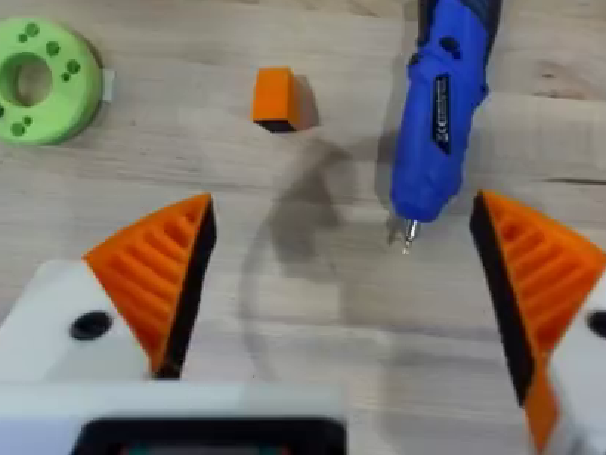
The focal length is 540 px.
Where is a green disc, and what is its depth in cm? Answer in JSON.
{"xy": [22, 40], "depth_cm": 37.5}
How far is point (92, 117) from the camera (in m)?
0.391
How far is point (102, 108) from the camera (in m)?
0.391
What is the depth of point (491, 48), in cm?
36.5
